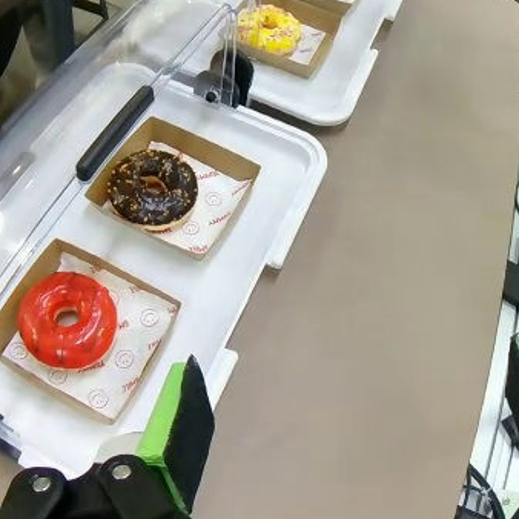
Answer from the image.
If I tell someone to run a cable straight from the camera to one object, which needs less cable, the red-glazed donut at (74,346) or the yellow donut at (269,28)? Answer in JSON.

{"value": "the red-glazed donut"}

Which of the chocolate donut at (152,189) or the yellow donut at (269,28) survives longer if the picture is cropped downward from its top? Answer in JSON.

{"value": "the chocolate donut"}

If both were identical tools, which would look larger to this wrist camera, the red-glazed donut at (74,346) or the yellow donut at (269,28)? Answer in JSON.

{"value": "the red-glazed donut"}

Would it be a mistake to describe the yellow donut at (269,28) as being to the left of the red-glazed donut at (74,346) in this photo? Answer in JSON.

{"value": "yes"}

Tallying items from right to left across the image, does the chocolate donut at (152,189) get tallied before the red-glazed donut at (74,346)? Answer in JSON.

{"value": "yes"}

